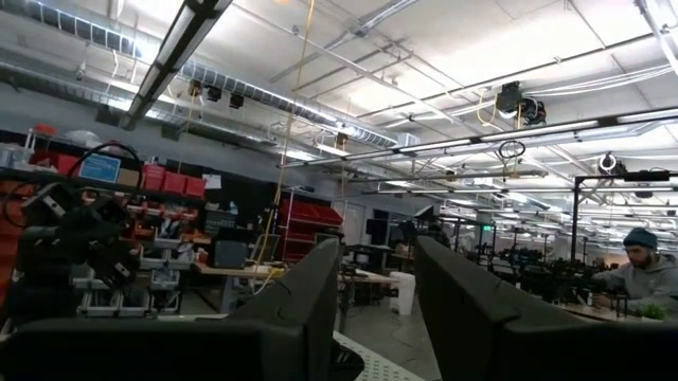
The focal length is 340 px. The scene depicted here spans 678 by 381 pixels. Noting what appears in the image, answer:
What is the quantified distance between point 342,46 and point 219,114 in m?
2.009

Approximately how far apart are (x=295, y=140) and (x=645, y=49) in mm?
3764

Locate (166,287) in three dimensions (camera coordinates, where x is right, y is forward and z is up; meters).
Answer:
(-1.048, 2.063, -0.569)

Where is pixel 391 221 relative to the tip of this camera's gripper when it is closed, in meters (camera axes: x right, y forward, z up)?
(0.743, 4.929, -0.398)

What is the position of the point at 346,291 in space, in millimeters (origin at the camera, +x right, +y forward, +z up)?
(63, 3132, -897)

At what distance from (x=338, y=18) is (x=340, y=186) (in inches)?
105.82

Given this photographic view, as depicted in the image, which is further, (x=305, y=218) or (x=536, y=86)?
(x=305, y=218)

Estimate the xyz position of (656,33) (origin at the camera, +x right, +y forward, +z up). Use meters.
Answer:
(2.029, 2.189, 1.028)

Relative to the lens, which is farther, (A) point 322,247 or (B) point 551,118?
(B) point 551,118

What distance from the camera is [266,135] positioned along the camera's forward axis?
4.711m

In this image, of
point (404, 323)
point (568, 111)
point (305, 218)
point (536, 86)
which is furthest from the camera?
point (305, 218)

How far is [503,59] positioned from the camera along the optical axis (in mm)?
2981

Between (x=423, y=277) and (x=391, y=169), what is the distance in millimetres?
5034

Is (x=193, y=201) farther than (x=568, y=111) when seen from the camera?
No

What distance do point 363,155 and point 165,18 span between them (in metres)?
2.855

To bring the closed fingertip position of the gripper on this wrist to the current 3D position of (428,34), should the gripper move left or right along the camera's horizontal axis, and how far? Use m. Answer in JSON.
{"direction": "right", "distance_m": 0.722}

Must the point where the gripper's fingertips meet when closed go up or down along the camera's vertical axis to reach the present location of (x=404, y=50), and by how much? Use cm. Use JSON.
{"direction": "up", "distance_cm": 129.4}

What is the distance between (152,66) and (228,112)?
1.389 meters

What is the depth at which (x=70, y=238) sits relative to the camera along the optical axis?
470 millimetres

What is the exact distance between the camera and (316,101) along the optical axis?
4068 millimetres

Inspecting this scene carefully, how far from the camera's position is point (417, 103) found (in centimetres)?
374.7

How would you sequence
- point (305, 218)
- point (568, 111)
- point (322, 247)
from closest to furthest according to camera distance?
1. point (322, 247)
2. point (568, 111)
3. point (305, 218)

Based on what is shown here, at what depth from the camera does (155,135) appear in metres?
4.378

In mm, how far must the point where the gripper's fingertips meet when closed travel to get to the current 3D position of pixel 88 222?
523

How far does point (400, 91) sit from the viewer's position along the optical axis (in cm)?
356.2

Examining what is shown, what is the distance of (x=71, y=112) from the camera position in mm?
3997

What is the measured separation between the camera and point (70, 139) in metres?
3.411
